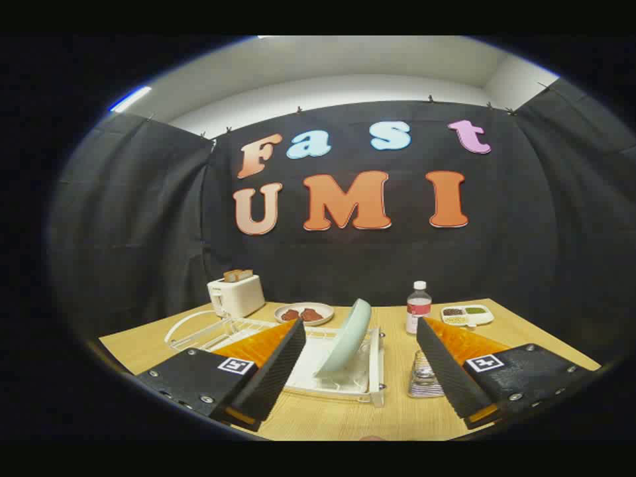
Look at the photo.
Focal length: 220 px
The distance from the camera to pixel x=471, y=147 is 63.8 cm.
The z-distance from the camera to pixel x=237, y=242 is 94.4 cm.
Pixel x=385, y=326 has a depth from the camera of 57.1 cm.
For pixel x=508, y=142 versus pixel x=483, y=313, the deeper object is pixel x=508, y=142.
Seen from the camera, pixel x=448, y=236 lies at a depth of 67.7 cm.
